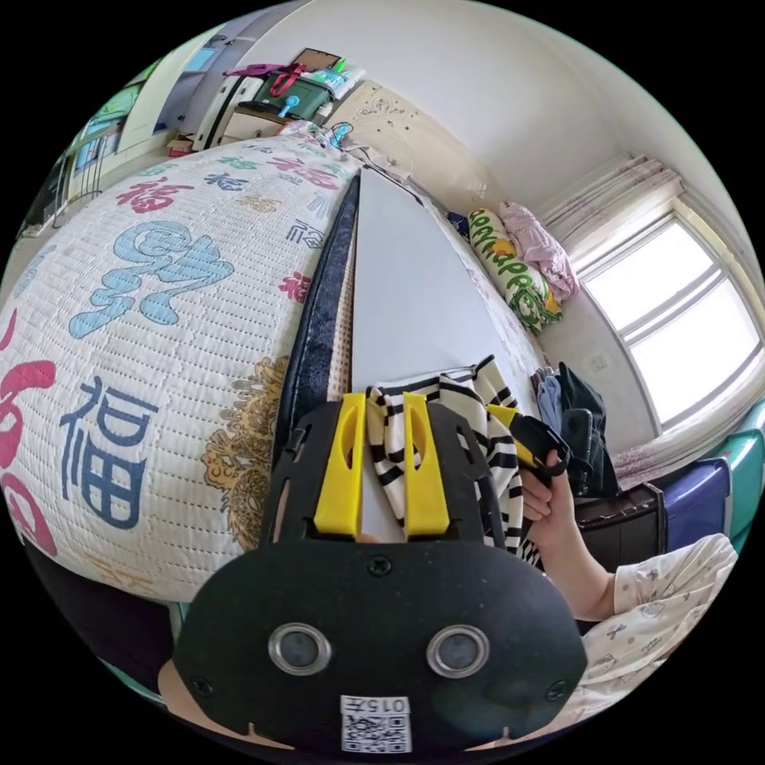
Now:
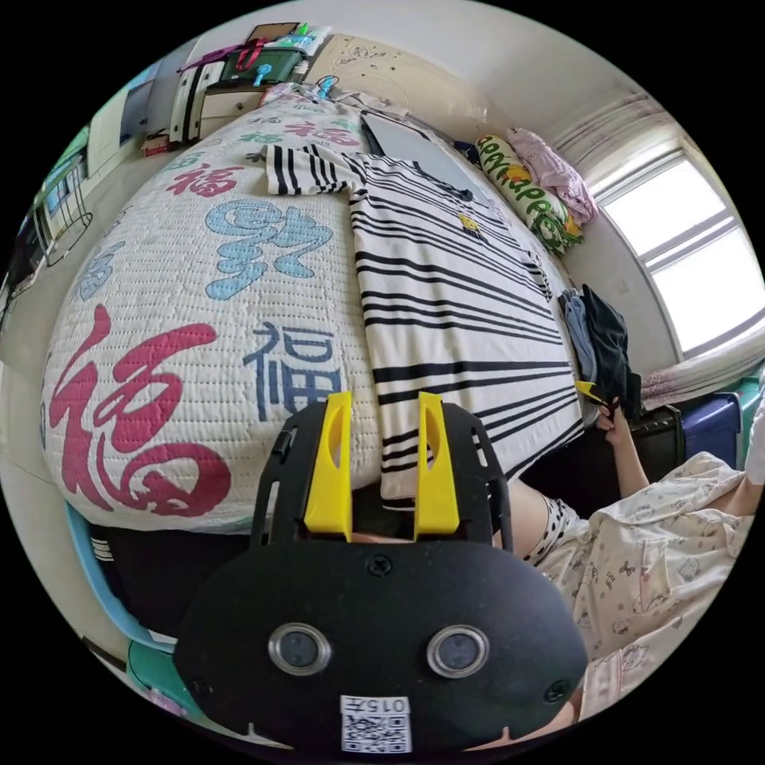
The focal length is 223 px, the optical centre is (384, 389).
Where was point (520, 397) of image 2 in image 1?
hidden
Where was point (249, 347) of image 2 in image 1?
[70, 404]
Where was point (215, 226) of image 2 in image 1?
[119, 247]
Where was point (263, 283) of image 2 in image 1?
[118, 324]
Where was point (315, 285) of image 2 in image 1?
[171, 336]
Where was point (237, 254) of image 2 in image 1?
[116, 284]
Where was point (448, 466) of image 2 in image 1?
moved
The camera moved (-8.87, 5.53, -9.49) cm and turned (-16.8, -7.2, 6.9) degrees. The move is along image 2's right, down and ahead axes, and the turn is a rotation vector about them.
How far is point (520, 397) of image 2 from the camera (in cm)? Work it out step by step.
Same point in image 1: hidden, so can't triangulate
Depth ~ 32.3 cm
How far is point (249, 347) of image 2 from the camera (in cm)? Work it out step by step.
Same point in image 1: (70, 404)
Lens distortion: too large to triangulate
Depth ~ 17.9 cm
